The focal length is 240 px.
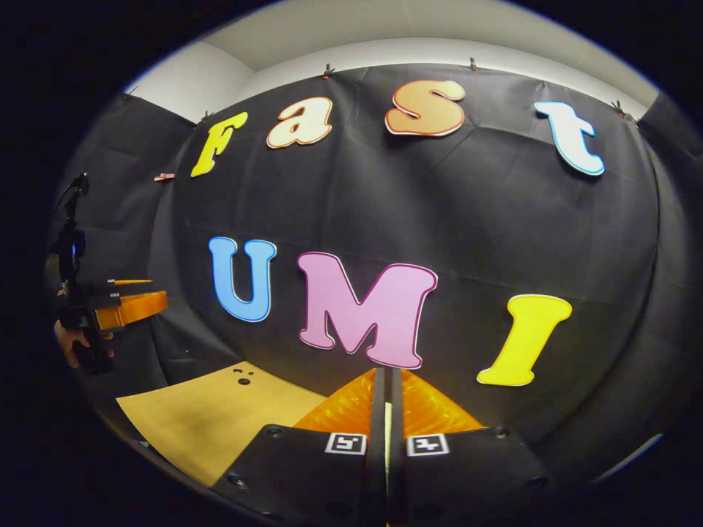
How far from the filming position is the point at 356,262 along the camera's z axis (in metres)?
0.54

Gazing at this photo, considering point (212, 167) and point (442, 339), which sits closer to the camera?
point (442, 339)

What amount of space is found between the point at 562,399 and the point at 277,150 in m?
1.17

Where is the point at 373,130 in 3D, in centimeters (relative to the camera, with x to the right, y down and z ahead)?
(3.9, -38.4, 51.2)

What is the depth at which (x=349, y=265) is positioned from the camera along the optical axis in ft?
1.78

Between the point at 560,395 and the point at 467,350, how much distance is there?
0.36m

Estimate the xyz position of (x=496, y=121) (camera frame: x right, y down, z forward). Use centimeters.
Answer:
(30.9, -38.4, 37.1)

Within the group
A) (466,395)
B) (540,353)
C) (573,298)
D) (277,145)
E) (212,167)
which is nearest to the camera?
(573,298)

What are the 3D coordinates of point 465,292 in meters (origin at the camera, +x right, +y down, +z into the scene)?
(0.231, 0.067, 0.439)

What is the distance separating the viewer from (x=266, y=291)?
65.3cm

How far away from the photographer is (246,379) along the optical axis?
31.33 inches

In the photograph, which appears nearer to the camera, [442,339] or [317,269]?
[442,339]

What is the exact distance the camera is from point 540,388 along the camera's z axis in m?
0.38

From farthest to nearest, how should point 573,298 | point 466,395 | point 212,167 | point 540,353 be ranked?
point 212,167, point 466,395, point 540,353, point 573,298

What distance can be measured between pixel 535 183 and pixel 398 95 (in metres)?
0.43

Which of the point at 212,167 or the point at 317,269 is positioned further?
the point at 212,167

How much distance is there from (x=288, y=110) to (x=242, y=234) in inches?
19.10

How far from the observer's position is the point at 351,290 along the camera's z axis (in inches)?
21.55

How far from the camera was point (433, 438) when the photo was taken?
5.7 cm

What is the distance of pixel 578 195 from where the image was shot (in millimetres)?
297

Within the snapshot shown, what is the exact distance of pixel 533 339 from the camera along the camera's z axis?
37.3 cm

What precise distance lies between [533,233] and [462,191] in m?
0.18

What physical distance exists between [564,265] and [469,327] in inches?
10.24
